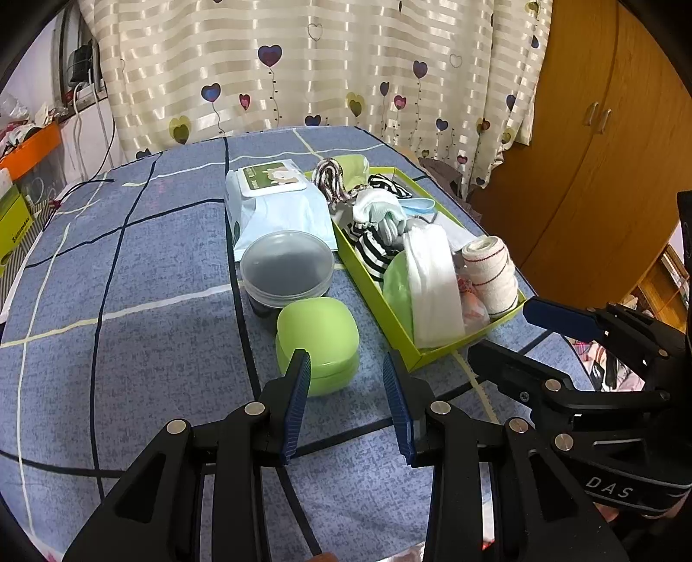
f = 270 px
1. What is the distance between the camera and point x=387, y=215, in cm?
25
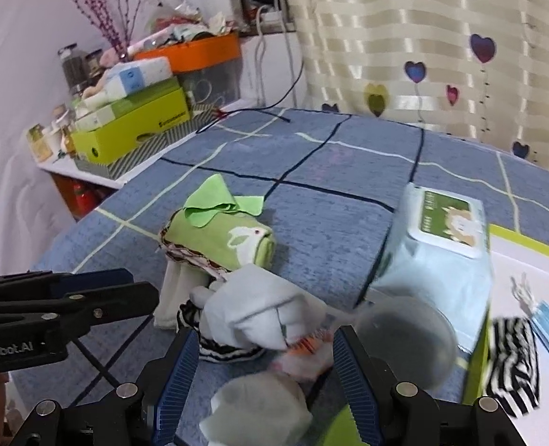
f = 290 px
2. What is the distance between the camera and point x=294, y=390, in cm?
16
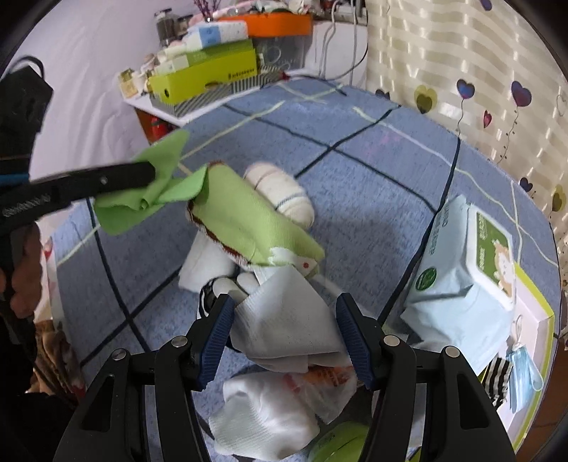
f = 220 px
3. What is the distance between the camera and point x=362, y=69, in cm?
47
